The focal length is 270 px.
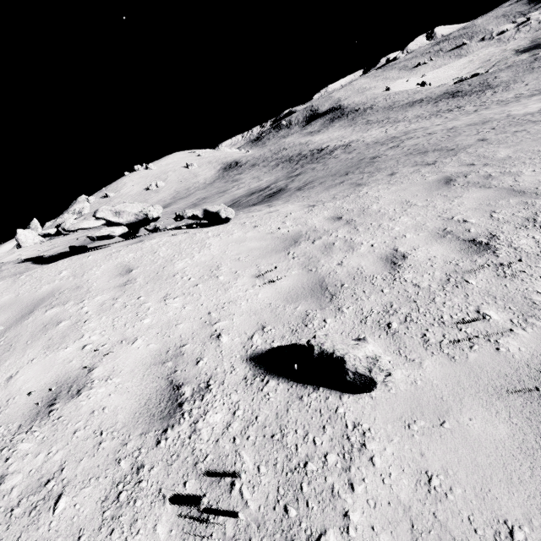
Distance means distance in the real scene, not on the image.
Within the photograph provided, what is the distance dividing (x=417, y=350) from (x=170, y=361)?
8.12 feet

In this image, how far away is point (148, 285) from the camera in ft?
13.8

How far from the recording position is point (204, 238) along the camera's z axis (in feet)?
18.3

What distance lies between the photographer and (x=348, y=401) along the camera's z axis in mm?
2199

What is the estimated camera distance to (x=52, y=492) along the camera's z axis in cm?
197

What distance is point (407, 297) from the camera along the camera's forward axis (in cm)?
311

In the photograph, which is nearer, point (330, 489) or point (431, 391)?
point (330, 489)

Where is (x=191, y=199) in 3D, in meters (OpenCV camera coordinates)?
(-16.87, -15.25, 57.75)

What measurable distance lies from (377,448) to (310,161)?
49.3 meters

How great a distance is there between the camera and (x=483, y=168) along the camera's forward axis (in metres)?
6.47

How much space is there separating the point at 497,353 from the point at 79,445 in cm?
352

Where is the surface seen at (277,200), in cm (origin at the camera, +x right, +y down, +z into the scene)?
(29, -280, 1088)

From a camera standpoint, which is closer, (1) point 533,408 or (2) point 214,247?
(1) point 533,408

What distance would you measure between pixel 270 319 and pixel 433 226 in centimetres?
314

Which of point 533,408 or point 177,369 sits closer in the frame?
point 533,408

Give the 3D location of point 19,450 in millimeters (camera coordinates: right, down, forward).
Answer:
(-2067, 1488, 2230)

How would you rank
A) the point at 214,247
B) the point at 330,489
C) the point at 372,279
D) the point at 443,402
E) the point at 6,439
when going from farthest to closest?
the point at 214,247 → the point at 372,279 → the point at 6,439 → the point at 443,402 → the point at 330,489

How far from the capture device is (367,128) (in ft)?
219

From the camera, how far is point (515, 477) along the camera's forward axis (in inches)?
60.7

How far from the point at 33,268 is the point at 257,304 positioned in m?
7.12

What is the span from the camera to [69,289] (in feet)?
13.9

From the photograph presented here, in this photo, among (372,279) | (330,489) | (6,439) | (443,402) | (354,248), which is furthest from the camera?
(354,248)

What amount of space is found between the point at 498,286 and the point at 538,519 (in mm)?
2119
